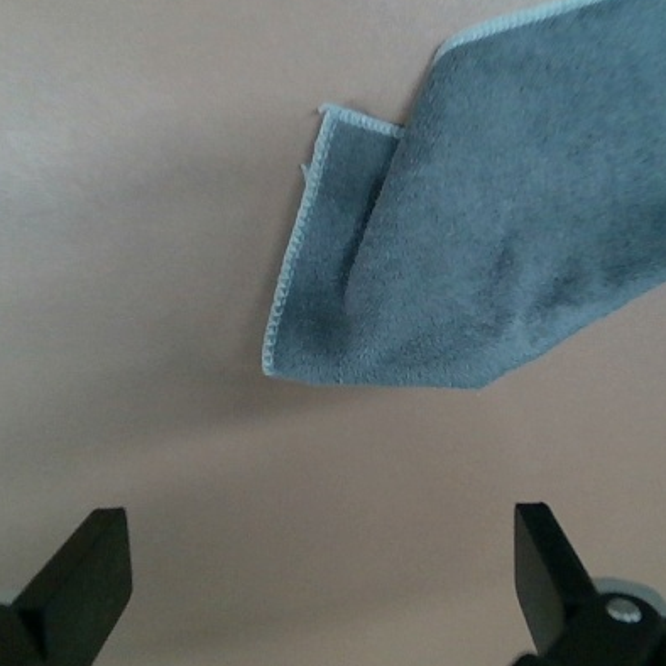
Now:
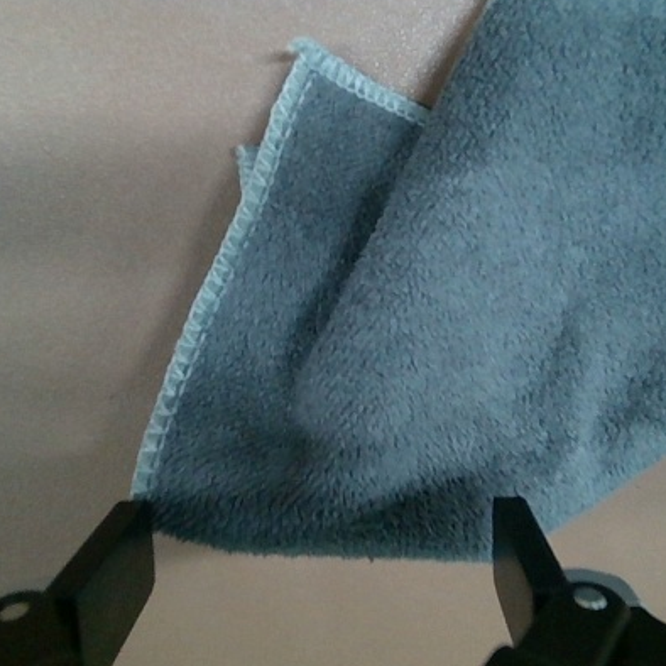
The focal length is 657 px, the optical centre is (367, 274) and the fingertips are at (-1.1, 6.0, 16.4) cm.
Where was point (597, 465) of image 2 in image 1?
[533, 331]
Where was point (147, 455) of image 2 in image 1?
[269, 336]
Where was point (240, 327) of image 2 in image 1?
[312, 265]
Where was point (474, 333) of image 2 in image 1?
[439, 256]
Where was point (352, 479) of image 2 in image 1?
[374, 339]
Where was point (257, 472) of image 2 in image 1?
[326, 340]
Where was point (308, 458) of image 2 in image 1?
[351, 330]
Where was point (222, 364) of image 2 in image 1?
[304, 286]
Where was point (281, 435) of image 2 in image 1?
[338, 321]
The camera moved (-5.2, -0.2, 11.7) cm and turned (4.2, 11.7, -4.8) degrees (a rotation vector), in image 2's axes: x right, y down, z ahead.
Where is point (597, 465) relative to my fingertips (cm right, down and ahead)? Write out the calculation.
In image 1: (533, 331)
Lens distortion: small
Without the rotation = (533, 331) rotated by (-4.2, -11.7, 4.8) degrees = (389, 386)
Disparity in x = 389 - 597 = -208 px
Pixels from centre = 389 - 367 = 22 px
Depth = (focal length × move right - pixels from centre × move ahead) / disparity = (657 × (-5.2) - 22 × 11.7) / (-208) = (-3416.4 - 257.4) / (-208) = -3673.8 / (-208) = 17.7 cm
Right of the camera = (x - centre x) × depth / focal length = (597 - 367) × 17.7 / 657 = 6.2 cm
Down from the camera = (y - centre y) × depth / focal length = (465 - 274) × 17.7 / 657 = 5.1 cm
From the fingertips = (right, down, depth) - fingertips = (6.2, 5.1, 17.7) - (-1.1, 6.0, 16.4) = (7.3, -0.9, 1.3) cm
Would closing now pinch that exact spot? no
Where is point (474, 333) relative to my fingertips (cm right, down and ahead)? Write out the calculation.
In image 1: (439, 256)
Lens distortion: small
Without the rotation = (439, 256) rotated by (-4.2, -11.7, 4.8) degrees = (304, 305)
Disparity in x = 304 - 474 = -170 px
Pixels from centre = 304 - 367 = -63 px
Depth = (focal length × move right - pixels from centre × move ahead) / disparity = (657 × (-5.2) - (-63) × 11.7) / (-170) = (-3416.4 - (-737.1)) / (-170) = -2679.3 / (-170) = 15.8 cm
Right of the camera = (x - centre x) × depth / focal length = (474 - 367) × 15.8 / 657 = 2.6 cm
Down from the camera = (y - centre y) × depth / focal length = (333 - 274) × 15.8 / 657 = 1.4 cm
From the fingertips = (right, down, depth) - fingertips = (2.6, 1.4, 15.8) - (-1.1, 6.0, 16.4) = (3.7, -4.6, -0.6) cm
Would closing now pinch that exact spot? no
